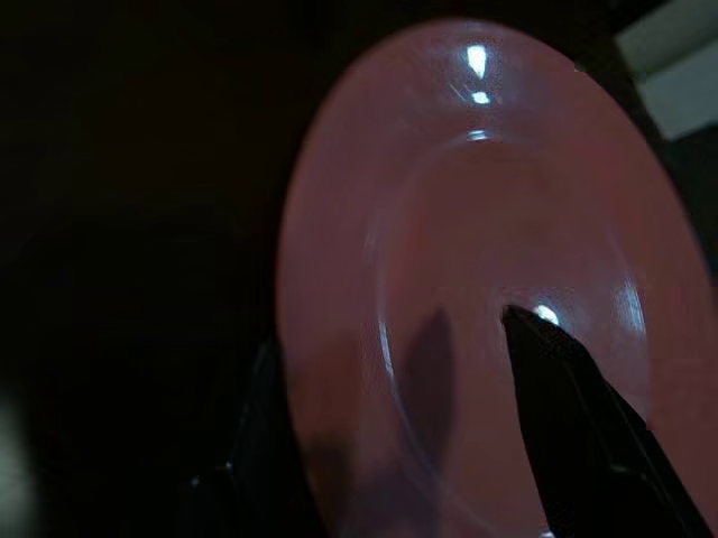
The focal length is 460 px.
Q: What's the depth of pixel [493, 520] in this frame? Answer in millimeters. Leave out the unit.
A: 109
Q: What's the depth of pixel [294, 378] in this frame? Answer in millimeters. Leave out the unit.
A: 93
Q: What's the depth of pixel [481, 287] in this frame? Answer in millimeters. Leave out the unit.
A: 137
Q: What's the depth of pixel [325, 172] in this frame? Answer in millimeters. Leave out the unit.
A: 106
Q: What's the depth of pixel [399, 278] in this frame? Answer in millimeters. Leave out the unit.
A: 122
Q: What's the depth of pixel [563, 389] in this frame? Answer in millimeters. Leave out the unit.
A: 76
